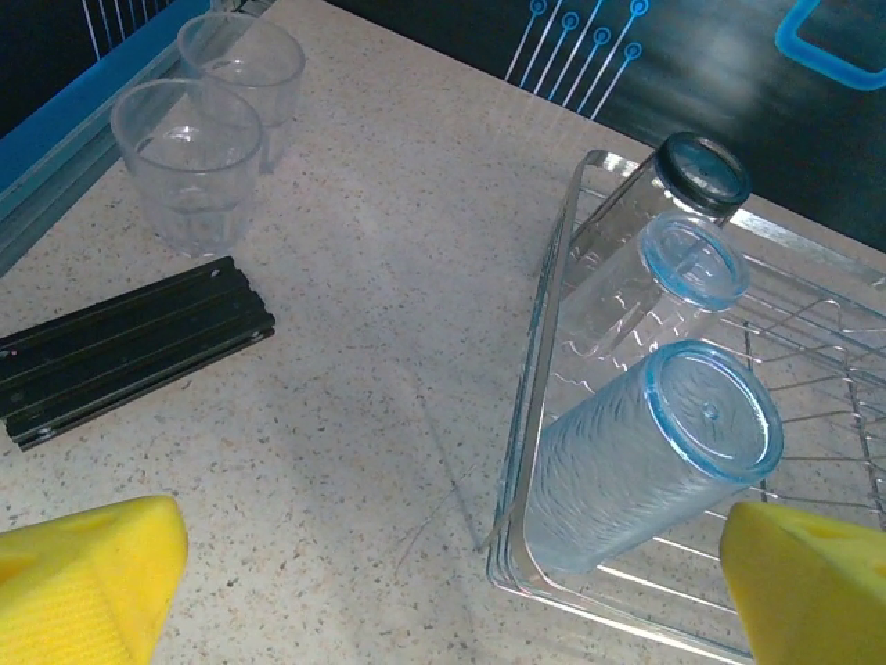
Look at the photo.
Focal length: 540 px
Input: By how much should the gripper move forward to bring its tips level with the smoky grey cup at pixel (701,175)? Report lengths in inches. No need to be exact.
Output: 10 in
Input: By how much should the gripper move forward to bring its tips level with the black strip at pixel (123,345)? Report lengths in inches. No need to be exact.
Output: 8 in
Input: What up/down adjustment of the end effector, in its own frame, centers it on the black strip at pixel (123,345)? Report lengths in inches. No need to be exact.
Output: 3 in down
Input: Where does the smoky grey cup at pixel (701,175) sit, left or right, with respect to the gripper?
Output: right
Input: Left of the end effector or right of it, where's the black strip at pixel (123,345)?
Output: left
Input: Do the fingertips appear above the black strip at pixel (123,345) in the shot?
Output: no
